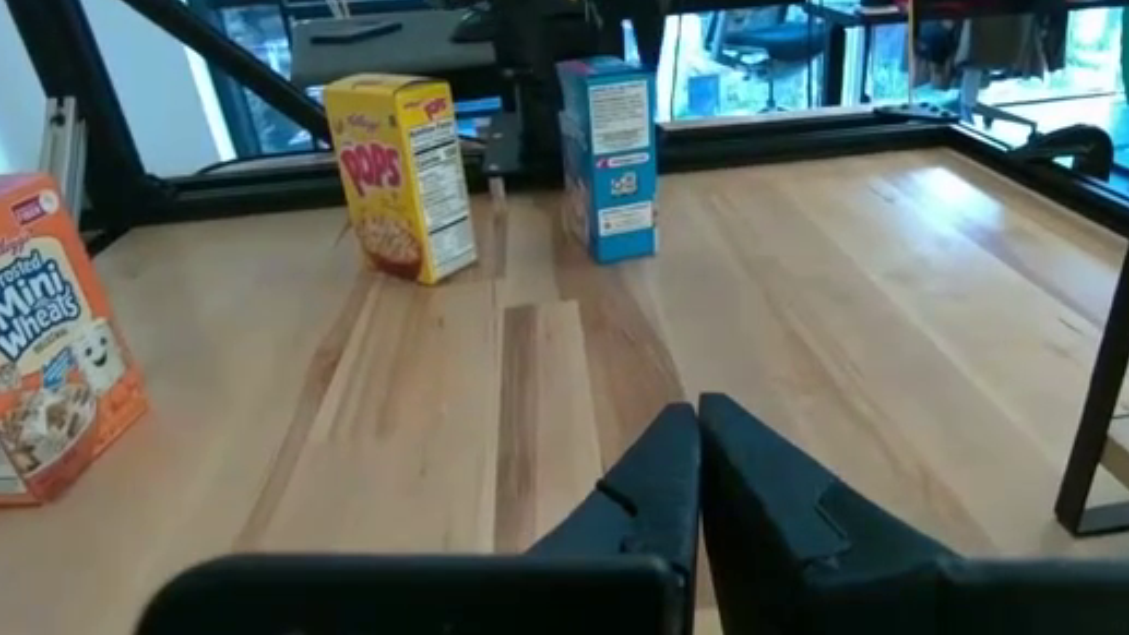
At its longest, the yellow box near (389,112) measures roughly 12.8 cm.
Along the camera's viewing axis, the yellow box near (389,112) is 41.0 cm out.
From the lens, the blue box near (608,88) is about 42.3 cm away.
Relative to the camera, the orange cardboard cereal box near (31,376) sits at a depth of 28.7 cm.
